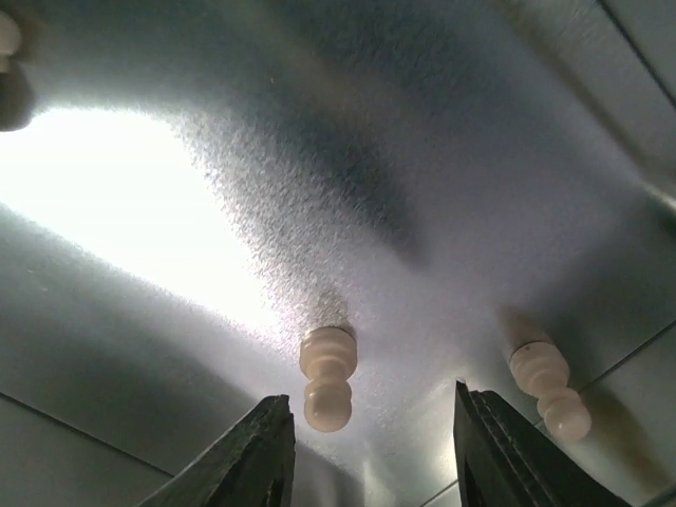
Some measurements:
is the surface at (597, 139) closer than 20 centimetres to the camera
Yes
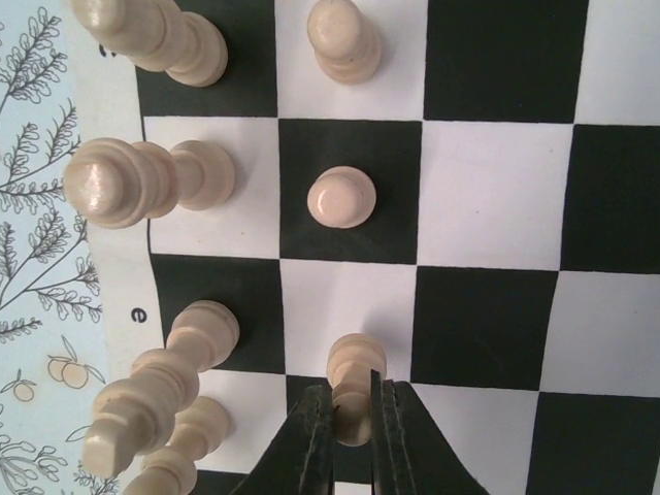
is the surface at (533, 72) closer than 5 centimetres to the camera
No
